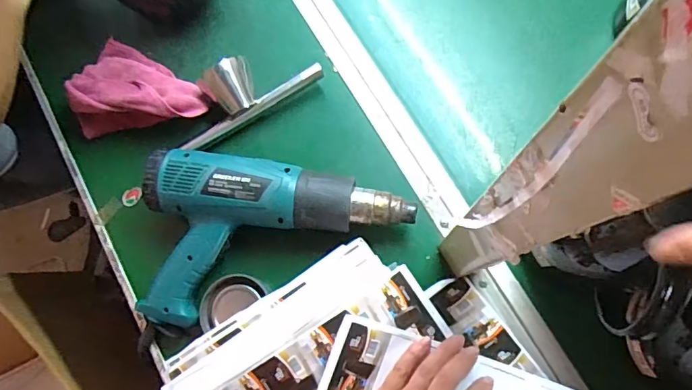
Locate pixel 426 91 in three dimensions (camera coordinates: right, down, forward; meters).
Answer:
(0.095, -0.122, 0.569)

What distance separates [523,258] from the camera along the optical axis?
49.6 centimetres

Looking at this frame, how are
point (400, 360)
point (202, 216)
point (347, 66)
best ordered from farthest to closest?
point (347, 66), point (202, 216), point (400, 360)

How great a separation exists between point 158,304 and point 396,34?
411 millimetres

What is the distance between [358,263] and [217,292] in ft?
0.503

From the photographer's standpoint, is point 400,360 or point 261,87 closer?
point 400,360

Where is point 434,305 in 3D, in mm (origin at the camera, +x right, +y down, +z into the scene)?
(88, 110, 480)

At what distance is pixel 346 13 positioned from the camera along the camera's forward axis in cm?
59.5

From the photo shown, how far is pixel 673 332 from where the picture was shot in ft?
1.393

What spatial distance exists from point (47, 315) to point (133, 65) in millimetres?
637

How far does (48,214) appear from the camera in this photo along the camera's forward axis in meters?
1.203

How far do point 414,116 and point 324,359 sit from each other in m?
0.285

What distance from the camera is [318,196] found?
481 mm

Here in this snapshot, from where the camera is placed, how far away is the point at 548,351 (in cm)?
49.2

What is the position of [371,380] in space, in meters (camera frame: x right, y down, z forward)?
(0.025, 0.178, 0.461)

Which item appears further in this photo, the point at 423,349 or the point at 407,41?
the point at 407,41

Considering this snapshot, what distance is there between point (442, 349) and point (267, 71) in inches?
14.71

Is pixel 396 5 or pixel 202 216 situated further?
pixel 396 5

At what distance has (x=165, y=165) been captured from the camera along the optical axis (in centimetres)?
49.0

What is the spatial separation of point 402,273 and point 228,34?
0.366m

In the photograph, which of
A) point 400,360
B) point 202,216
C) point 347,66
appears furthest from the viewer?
point 347,66

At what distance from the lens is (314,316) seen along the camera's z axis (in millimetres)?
466

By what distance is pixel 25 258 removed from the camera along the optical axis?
116.6cm
